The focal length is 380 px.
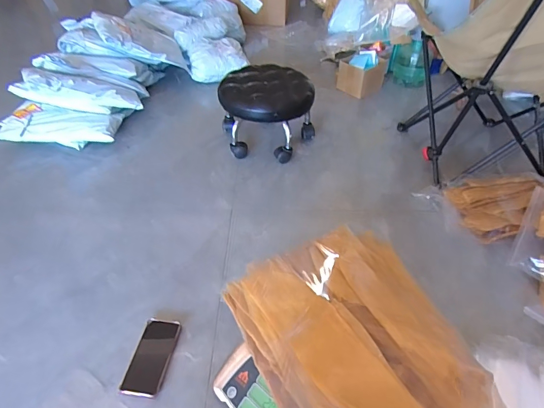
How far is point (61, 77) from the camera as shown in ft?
4.043

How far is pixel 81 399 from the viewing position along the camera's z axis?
2.388ft

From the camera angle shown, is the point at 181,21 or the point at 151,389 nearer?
the point at 151,389

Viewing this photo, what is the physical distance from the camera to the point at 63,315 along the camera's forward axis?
849mm

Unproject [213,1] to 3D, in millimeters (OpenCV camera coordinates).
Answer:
(-306, -1061, 2003)

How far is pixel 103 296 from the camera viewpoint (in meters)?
0.892

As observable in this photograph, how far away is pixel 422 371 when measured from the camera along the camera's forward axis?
17.07 inches

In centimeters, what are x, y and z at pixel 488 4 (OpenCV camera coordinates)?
(46.4, -42.7, 79.8)

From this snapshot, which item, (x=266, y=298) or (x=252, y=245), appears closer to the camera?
(x=266, y=298)

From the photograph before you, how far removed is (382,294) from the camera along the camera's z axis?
0.551 m

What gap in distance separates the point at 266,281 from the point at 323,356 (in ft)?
0.667

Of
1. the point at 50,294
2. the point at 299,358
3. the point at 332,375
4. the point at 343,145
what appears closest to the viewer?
the point at 332,375

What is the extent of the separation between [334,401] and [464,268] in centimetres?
73.1

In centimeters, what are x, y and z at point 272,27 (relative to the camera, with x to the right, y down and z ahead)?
(0.3, -101.4, 218.6)

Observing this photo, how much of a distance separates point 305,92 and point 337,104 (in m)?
0.434

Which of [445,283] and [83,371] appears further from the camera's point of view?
[445,283]

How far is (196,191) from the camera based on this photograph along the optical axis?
1.167 metres

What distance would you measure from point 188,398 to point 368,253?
44.6 cm

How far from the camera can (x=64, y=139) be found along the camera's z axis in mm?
1223

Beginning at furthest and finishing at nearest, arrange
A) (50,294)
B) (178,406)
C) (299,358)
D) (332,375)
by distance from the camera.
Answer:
(50,294) > (178,406) > (299,358) > (332,375)

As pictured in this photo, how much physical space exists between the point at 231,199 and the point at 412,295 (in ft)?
2.246

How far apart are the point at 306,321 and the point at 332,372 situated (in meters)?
0.088

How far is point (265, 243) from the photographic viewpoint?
102.3 cm
